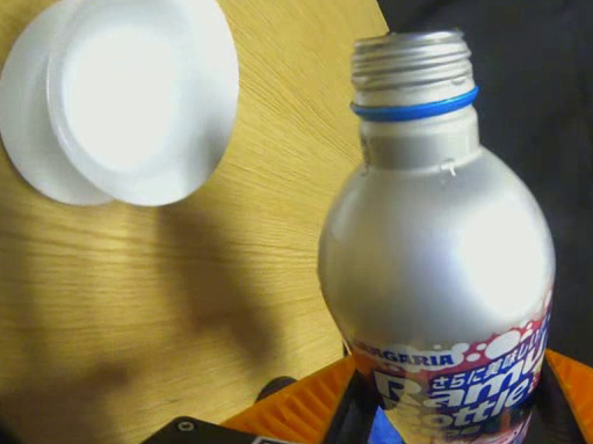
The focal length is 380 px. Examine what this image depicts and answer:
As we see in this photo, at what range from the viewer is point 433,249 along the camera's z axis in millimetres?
66

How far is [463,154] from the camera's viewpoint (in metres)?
0.068

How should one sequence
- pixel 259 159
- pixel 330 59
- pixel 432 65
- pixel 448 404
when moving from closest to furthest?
pixel 432 65 → pixel 448 404 → pixel 259 159 → pixel 330 59

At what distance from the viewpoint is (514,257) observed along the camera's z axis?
6.4 centimetres

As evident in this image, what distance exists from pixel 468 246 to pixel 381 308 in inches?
0.91

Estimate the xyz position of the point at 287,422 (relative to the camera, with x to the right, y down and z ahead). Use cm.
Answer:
(-0.9, 6.3, 9.2)

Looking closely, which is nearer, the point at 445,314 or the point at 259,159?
the point at 445,314

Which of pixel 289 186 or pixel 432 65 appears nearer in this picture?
pixel 432 65

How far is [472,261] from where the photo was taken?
0.211 feet

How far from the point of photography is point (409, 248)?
0.068 meters

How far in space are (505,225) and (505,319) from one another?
0.023 meters

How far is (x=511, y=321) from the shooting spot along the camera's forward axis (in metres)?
0.066

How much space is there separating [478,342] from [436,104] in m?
0.056

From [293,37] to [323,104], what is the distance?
7.9 centimetres

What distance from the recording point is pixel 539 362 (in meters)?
0.083

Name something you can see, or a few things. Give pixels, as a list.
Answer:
- silver metal water bottle (435,252)
- wooden worktop (170,288)
- open white teacup (139,82)

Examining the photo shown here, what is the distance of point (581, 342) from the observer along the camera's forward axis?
12.50 inches

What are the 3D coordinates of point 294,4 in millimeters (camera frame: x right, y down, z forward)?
(-22, -209, 277)
